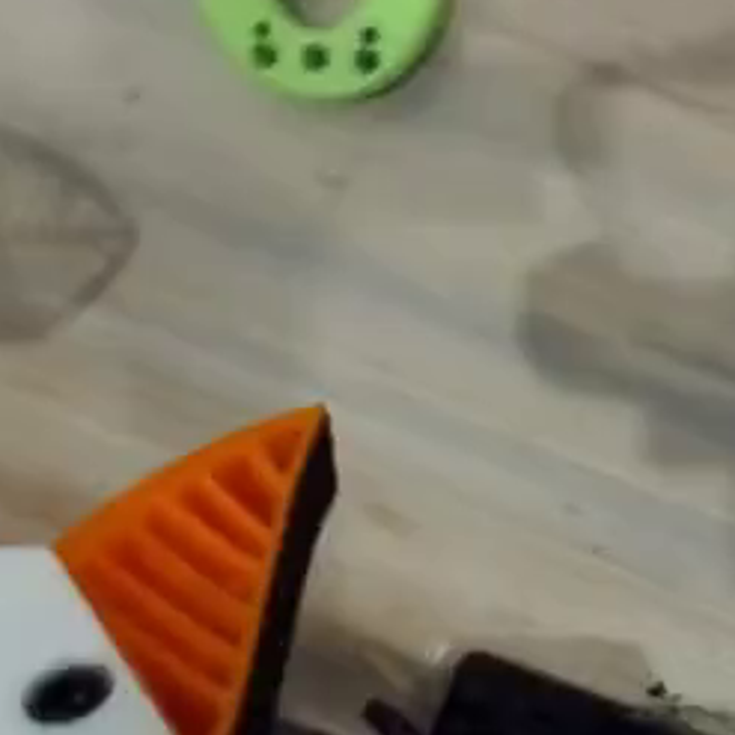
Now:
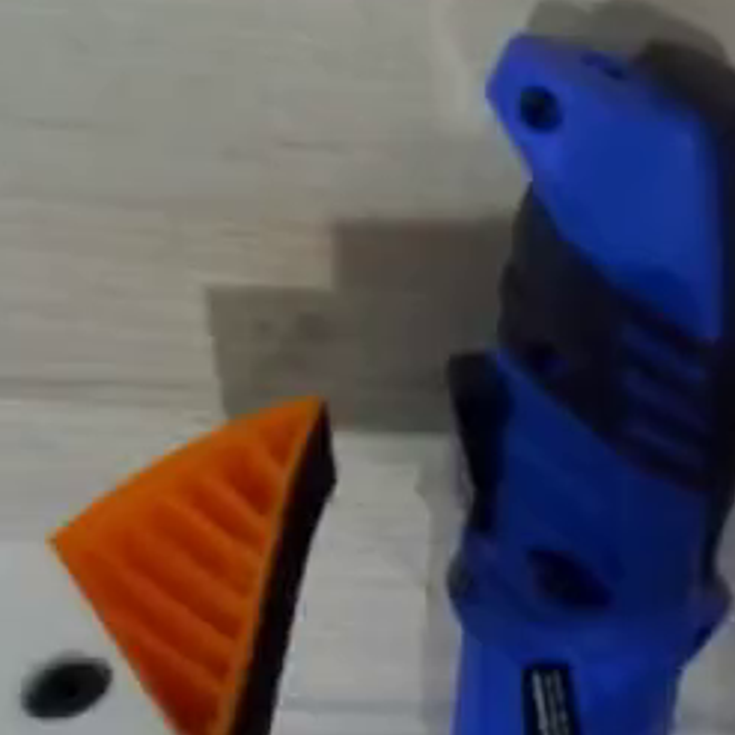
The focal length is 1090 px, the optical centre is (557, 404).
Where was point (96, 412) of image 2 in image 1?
[718, 131]
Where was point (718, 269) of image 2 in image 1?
out of view
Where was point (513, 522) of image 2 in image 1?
out of view
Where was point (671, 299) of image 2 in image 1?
out of view
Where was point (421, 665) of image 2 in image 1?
out of view
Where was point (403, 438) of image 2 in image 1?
out of view
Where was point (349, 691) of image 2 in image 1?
out of view
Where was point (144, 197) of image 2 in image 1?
out of view
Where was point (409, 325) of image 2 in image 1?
out of view
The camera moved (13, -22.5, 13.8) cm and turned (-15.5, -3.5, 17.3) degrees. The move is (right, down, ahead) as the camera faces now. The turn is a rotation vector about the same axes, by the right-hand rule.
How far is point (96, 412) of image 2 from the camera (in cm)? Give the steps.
Match in image 1: (718, 131)
Lens distortion: small
Corrected for the turn = (718, 131) rotated by (15.5, 3.5, -17.3) degrees = (661, -267)
Parallax in y = -267 - 412 = -679 px
Pixels from centre = -267 - 404 = -671 px
Depth = (focal length * move down - pixels from centre * move ahead) / parallax = (1090 * (-22.5) - (-671) * 13.8) / (-679) = (-24525 - (-9259.8)) / (-679) = -15265.2 / (-679) = 22.5 cm
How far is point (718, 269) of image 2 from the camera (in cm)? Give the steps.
Match in image 1: out of view, so can't triangulate
Estimated depth: about 16.5 cm
